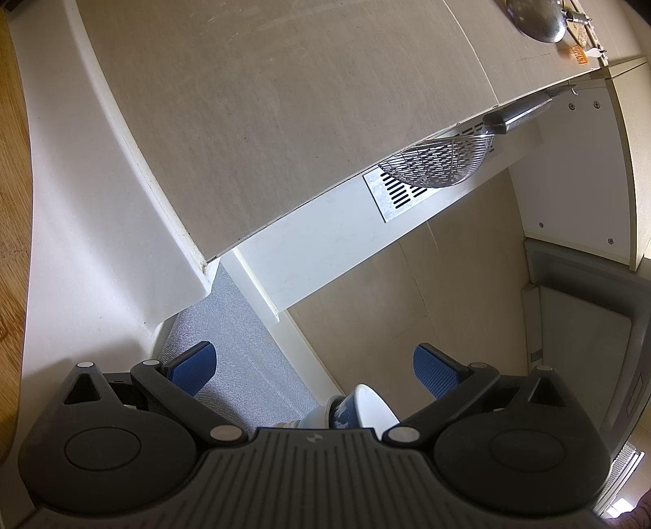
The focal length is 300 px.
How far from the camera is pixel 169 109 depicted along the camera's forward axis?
0.476ft

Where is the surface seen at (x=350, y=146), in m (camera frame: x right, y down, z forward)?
(0.015, -0.081, 0.175)

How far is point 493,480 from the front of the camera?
0.138ft

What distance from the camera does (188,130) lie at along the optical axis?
152mm

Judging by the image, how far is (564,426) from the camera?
0.169 feet

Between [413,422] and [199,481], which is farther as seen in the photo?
[413,422]

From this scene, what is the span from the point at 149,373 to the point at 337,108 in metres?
0.172

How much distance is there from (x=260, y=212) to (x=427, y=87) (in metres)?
0.144

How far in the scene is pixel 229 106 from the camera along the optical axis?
155 millimetres

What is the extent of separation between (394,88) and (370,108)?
0.025m

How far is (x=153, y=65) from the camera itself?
13.4 cm

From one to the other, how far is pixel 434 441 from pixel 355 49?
212 mm

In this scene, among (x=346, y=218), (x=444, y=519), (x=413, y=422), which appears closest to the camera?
(x=444, y=519)

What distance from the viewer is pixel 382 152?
18.0cm

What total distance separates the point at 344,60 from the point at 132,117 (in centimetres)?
13.7

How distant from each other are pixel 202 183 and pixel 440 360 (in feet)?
0.517

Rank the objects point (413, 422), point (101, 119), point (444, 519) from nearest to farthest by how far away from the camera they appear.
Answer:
point (444, 519) < point (413, 422) < point (101, 119)

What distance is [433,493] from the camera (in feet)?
0.139

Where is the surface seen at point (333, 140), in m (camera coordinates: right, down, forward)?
(0.005, -0.083, 0.172)

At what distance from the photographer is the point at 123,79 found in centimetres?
12.8

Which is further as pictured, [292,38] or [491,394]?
[292,38]

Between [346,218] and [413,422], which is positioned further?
[346,218]

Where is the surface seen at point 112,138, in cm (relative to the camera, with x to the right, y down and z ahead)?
(-12.3, -8.0, 13.0)
